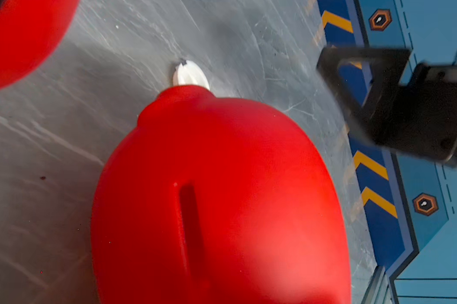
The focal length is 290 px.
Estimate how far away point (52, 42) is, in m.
0.08
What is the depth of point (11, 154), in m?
0.12
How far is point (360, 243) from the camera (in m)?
0.55
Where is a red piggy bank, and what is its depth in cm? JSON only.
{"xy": [220, 248], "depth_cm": 8.0}
